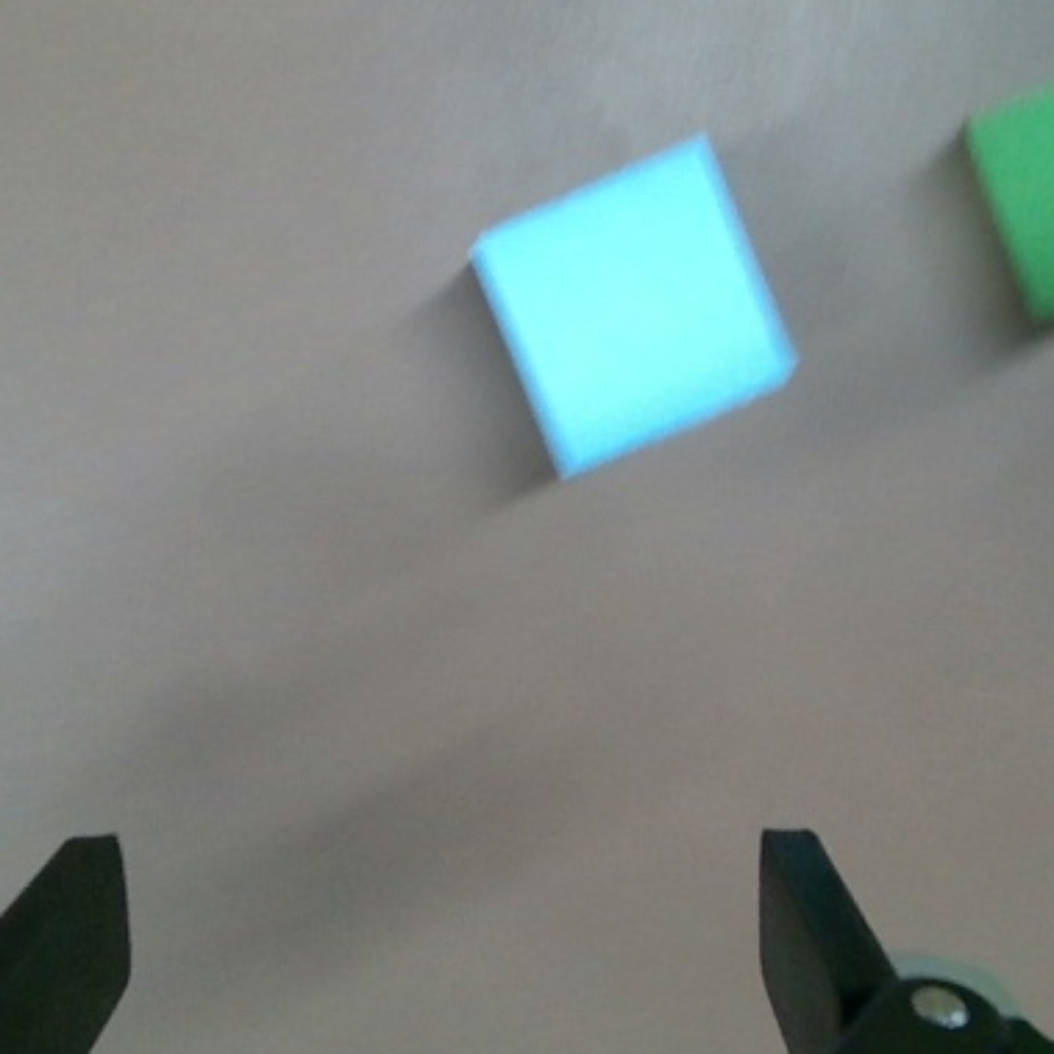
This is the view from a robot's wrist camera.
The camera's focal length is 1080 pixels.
Let's figure out how wide the block located at x=629, y=298 is. Give it in inches.
Answer: 2.4 in.
